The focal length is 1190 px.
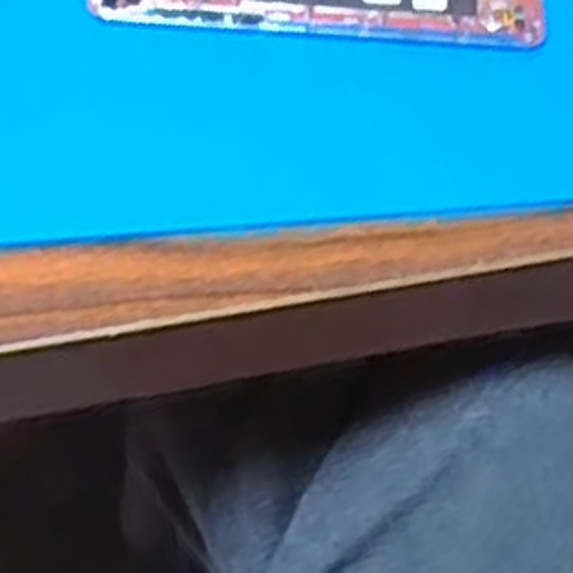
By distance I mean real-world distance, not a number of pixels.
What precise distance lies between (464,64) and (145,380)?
13.6 cm

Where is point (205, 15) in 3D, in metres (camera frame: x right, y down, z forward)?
(-0.025, -0.084, 0.368)

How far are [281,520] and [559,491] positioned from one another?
11.3 centimetres

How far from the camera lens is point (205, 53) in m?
0.36

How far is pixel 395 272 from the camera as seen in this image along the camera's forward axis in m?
0.33

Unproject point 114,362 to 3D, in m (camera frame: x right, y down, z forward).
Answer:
(-0.048, 0.021, 0.349)

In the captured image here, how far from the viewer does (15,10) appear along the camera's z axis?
0.37 metres

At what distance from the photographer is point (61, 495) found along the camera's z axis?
1.03 meters

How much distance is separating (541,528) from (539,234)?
0.366ft

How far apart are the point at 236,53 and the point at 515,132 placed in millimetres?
90

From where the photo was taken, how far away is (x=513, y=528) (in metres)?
0.39

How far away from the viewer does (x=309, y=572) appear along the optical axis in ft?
1.36

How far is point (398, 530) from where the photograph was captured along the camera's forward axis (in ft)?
1.32

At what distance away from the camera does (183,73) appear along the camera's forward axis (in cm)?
36.0

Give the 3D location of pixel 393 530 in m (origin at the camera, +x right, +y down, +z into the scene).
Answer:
(0.036, 0.080, 0.403)

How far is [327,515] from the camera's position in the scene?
0.43m
